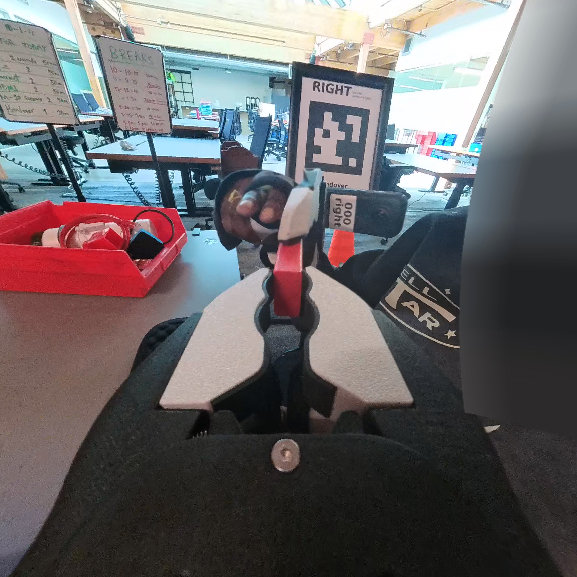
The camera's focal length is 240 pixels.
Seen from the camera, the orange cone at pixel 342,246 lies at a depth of 158 cm.
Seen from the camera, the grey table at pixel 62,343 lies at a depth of 35 cm.
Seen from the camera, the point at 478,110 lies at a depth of 386 cm.
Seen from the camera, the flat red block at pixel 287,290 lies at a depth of 13 cm.
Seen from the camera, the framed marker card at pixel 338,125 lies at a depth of 58 cm.
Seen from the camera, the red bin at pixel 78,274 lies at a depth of 40 cm.
